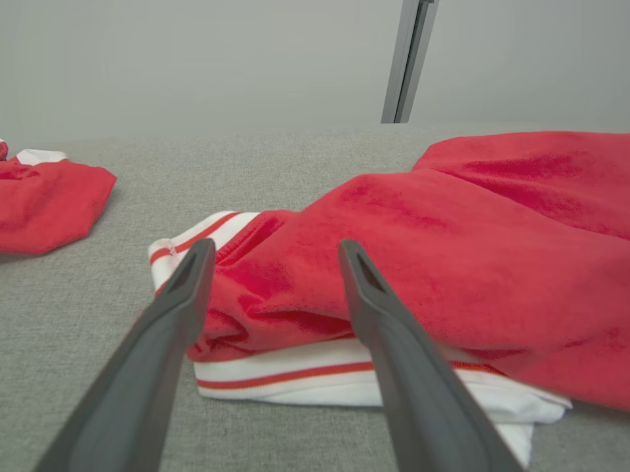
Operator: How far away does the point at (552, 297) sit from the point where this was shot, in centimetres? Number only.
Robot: 14.0
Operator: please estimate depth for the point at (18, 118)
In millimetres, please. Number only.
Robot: 592
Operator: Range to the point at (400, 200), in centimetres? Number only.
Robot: 15.5
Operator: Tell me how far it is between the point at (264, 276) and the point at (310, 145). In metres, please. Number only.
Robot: 0.231
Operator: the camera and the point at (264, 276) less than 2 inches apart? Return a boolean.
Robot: False
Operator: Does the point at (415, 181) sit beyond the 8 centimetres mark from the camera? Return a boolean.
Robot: True
